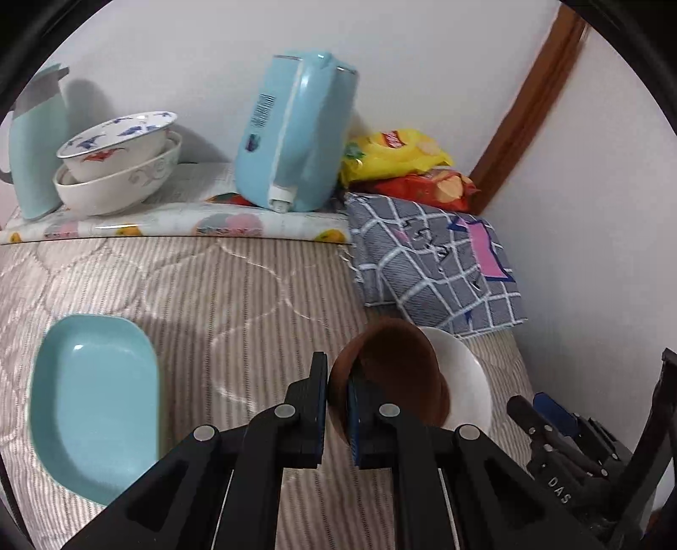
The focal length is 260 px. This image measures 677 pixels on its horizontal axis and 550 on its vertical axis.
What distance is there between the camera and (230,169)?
1.202 ft

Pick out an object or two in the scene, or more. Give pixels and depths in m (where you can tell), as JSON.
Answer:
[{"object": "folded checked cloth", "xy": [431, 262], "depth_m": 0.300}, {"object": "printed mat", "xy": [177, 222], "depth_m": 0.244}, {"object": "white plate", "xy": [470, 380], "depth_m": 0.211}, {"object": "light blue plate", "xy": [93, 401]}, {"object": "brown bowl", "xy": [393, 372], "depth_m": 0.134}, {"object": "pale blue jug", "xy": [36, 148]}]

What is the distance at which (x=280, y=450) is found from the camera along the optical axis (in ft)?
0.207

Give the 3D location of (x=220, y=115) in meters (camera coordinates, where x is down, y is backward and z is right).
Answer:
(-0.285, -0.313, -0.182)

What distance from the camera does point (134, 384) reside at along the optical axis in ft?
0.486

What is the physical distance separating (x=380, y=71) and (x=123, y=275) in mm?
465

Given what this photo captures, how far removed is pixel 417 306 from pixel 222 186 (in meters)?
0.310

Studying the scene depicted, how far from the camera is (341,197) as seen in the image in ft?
1.213

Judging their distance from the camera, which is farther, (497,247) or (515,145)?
(515,145)

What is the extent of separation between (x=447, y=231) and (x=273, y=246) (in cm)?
22.4

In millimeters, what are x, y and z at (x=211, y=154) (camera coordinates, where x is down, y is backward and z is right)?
(-240, -363, -211)

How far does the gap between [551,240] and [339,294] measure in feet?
1.417

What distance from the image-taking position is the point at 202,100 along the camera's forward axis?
0.282 metres

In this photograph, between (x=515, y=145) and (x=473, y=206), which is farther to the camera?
(x=473, y=206)

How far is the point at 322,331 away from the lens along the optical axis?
0.829 ft

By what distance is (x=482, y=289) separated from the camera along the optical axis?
322 millimetres

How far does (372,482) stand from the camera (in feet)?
0.587

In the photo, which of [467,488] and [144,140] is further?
[144,140]
